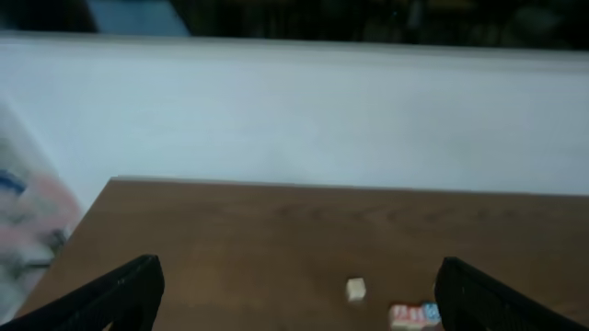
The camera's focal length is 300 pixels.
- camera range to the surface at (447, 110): 0.73 meters.
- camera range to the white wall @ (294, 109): 0.74 meters.
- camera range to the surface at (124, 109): 0.75 meters.
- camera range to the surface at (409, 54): 0.65 meters.
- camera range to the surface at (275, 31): 0.66 meters.
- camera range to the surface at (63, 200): 0.96 meters.
